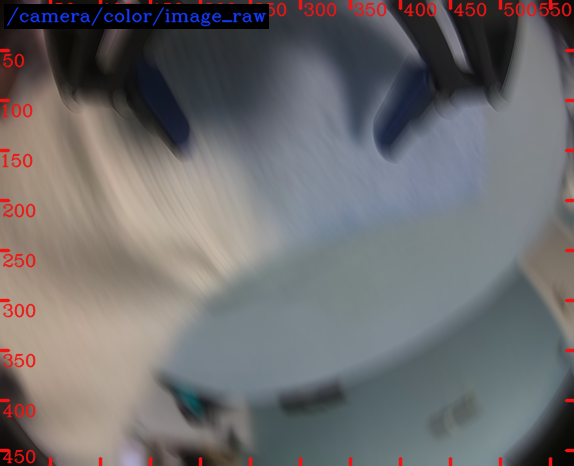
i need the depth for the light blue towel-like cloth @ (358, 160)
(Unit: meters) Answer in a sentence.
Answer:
The camera is separated from the light blue towel-like cloth @ (358, 160) by 0.141 metres.
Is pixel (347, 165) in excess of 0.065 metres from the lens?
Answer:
yep
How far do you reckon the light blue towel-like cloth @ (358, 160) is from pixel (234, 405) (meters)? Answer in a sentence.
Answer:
The estimated distance from pixel (234, 405) to the light blue towel-like cloth @ (358, 160) is 1.800 metres.
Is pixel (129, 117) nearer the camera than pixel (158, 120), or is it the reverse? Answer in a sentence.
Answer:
Of pixel (129, 117) and pixel (158, 120), the camera is closer to pixel (158, 120).
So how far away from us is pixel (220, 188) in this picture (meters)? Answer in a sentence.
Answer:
Seen from the camera, pixel (220, 188) lies at a depth of 0.140 metres.
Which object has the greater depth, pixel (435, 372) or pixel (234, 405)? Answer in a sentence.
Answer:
Looking at pixel (435, 372) and pixel (234, 405), the one further back is pixel (234, 405).
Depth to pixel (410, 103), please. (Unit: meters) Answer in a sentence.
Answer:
From the lens, pixel (410, 103) is about 0.070 metres away.
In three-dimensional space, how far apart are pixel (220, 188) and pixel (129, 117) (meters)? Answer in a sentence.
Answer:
Measured point to point, pixel (220, 188) and pixel (129, 117) are 0.078 metres apart.
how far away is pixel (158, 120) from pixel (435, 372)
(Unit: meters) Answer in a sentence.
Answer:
The segment joining pixel (435, 372) and pixel (158, 120) has a length of 1.660 metres.
